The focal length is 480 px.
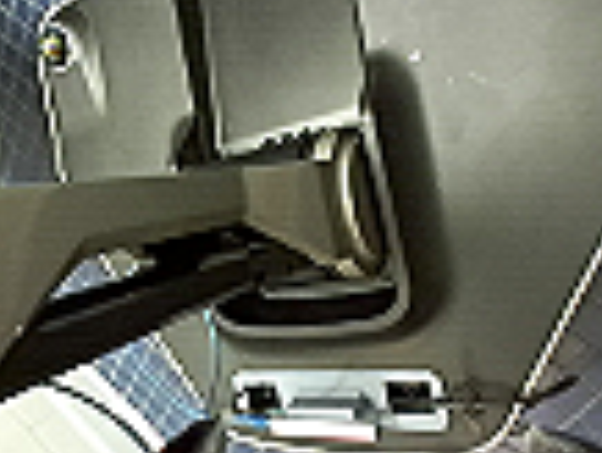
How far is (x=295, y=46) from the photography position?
472 mm

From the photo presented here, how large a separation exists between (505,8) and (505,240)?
0.17 m

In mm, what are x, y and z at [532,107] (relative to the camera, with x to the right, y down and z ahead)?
(169, -87, 354)

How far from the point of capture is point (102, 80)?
22.05 inches

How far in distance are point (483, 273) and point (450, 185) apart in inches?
3.01

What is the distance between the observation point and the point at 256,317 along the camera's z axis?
1.593 feet

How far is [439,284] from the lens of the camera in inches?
16.08

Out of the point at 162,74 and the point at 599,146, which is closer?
the point at 599,146

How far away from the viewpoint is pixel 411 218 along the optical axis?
0.41 meters

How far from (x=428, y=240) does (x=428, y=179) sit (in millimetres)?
51

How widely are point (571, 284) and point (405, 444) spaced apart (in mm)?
202

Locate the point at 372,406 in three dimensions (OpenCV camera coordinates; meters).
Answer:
(0.067, 0.168, 0.448)

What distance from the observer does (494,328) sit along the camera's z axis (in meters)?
0.39

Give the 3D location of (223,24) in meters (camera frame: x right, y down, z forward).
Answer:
(-0.082, -0.215, 0.516)

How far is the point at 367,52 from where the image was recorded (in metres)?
0.41

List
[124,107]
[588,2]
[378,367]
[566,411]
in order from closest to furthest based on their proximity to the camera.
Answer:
[588,2], [378,367], [124,107], [566,411]

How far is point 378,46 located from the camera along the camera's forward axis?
40.1 centimetres

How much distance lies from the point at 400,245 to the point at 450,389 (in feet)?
0.45

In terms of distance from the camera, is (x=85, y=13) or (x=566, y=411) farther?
(x=566, y=411)

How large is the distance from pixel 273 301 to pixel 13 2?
92.8 centimetres

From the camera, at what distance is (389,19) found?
39.4 centimetres

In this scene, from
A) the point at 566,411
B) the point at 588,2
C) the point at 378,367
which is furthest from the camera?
the point at 566,411

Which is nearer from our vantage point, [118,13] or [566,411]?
[118,13]
